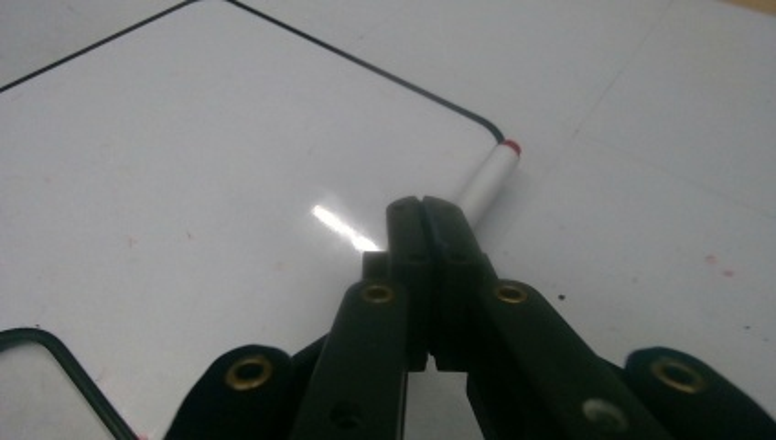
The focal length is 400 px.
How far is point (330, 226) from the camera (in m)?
0.14
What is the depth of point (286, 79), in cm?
18.5
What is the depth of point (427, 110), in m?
0.17
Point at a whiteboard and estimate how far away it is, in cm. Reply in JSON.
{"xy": [227, 156], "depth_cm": 15.7}
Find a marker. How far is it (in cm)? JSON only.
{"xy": [491, 180], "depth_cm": 13.8}
